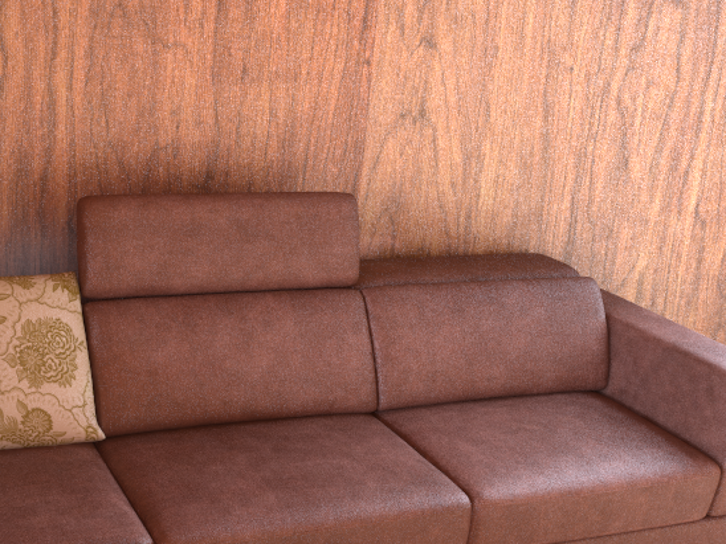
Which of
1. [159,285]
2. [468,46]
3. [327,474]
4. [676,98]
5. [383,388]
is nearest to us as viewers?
[327,474]

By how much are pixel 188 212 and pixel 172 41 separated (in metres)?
0.39

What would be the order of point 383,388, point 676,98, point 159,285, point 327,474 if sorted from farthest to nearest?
1. point 676,98
2. point 383,388
3. point 159,285
4. point 327,474

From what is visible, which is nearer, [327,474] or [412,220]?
[327,474]

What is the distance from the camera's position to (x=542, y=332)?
2793mm

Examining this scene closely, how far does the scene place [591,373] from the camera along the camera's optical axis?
2843 millimetres

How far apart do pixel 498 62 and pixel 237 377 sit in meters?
1.07

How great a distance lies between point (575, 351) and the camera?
2.83 metres

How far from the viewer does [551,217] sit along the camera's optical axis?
3146mm

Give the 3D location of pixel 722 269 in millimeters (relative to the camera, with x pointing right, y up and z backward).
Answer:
(1029, 6, -3476)

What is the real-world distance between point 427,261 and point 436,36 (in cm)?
54

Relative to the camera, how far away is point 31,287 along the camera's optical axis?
228 centimetres

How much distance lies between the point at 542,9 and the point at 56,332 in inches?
57.5

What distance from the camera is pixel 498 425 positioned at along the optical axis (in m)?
2.57

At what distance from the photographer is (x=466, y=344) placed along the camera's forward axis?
2.70m

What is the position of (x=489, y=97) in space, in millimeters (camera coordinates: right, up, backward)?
(310, 432, -2954)

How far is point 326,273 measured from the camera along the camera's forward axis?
259 cm

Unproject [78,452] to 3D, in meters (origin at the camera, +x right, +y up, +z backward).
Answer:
(-0.55, -0.35, -2.23)

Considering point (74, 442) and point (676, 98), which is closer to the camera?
point (74, 442)

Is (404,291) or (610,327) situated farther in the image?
(610,327)

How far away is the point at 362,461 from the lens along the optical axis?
7.61ft

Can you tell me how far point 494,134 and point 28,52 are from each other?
1.18 meters

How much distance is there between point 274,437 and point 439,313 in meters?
0.53
